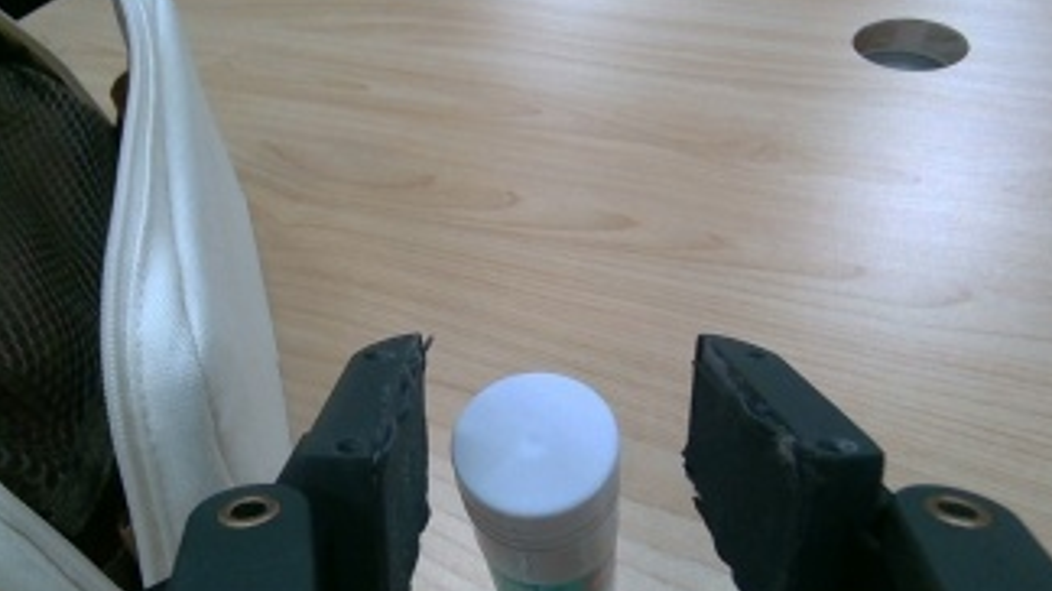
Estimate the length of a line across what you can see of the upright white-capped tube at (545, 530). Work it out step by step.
True span ≈ 2.3 cm
Endpoints: (475, 530), (615, 530)
Span in pixels = 615 − 475 = 140 px
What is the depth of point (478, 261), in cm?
27.3
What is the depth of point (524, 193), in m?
0.297
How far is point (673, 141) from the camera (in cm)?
30.7
